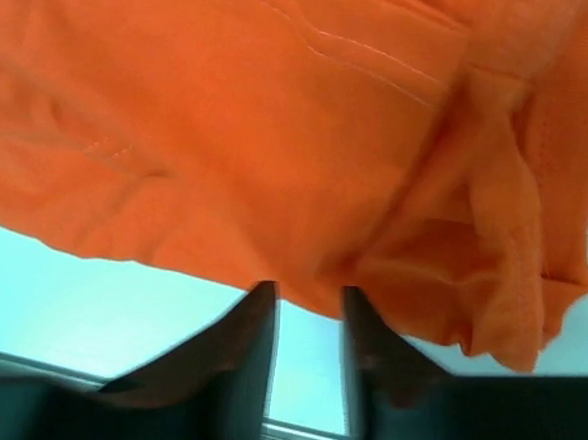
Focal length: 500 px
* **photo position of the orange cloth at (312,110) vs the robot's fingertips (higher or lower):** higher
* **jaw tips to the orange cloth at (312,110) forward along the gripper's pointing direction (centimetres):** 7
